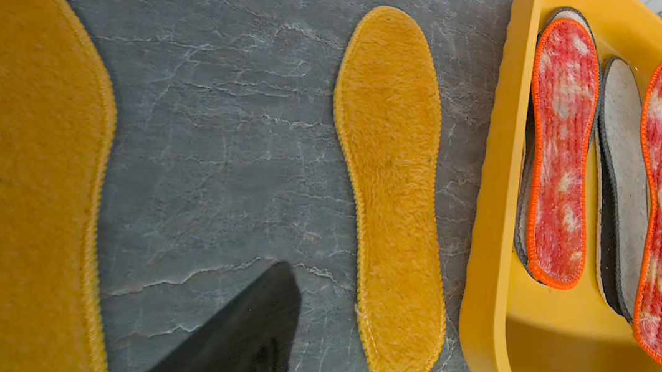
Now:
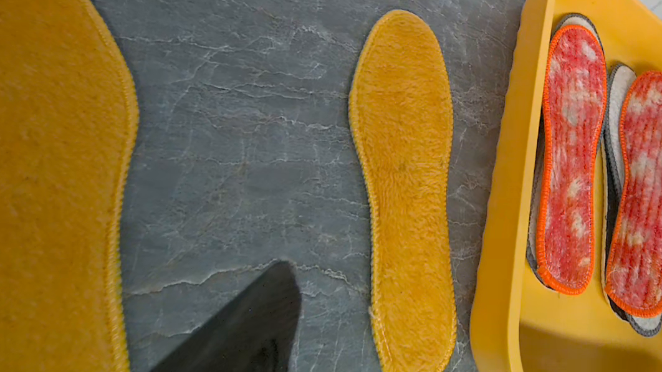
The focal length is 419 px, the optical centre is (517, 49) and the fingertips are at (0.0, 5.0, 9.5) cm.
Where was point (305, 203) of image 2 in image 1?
[289, 201]
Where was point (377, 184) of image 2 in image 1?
[363, 181]
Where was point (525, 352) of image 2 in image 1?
[512, 346]
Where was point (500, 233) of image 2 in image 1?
[488, 228]
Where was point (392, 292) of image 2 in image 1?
[378, 289]
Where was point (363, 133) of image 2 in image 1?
[348, 130]
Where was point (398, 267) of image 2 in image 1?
[384, 263]
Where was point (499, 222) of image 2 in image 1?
[487, 216]
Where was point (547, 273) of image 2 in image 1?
[538, 267]
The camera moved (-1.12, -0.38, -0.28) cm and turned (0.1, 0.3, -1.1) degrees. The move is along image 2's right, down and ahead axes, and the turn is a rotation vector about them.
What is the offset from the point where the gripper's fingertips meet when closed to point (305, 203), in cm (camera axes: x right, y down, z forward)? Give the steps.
Same point in image 1: (289, 201)
Lens distortion: small
Without the rotation = (289, 201) rotated by (-0.1, -0.3, 1.1) degrees = (283, 198)
Shift in x = 283 - 305 = -22 px
Pixels from centre = 283 - 517 = -234 px
Depth = (focal length * move right - pixels from centre * move ahead) / shift = (419 * (-1.12) - (-234) * (-0.28)) / (-22) = (-469.28 - 65.52) / (-22) = -534.8 / (-22) = 24.3 cm
Right of the camera: about -12.3 cm
Down from the camera: about 8.4 cm
From the fingertips = (right, down, depth) - fingertips = (-12.3, 8.4, 24.3) - (0.0, 5.0, 9.5) = (-12.3, 3.4, 14.8) cm
Is that point where the fingertips would close? no
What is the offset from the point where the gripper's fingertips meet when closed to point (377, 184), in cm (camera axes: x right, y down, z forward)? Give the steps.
Same point in image 1: (363, 181)
Lens distortion: small
Without the rotation = (363, 181) rotated by (-0.1, -0.3, 1.1) degrees = (358, 179)
Shift in x = 358 - 377 = -19 px
Pixels from centre = 358 - 517 = -159 px
Depth = (focal length * move right - pixels from centre * move ahead) / shift = (419 * (-1.12) - (-159) * (-0.28)) / (-19) = (-469.28 - 44.52) / (-19) = -513.8 / (-19) = 27.0 cm
Right of the camera: about -9.1 cm
Down from the camera: about 8.2 cm
From the fingertips = (right, down, depth) - fingertips = (-9.1, 8.2, 27.0) - (0.0, 5.0, 9.5) = (-9.1, 3.2, 17.5) cm
Is that point where the fingertips would close? no
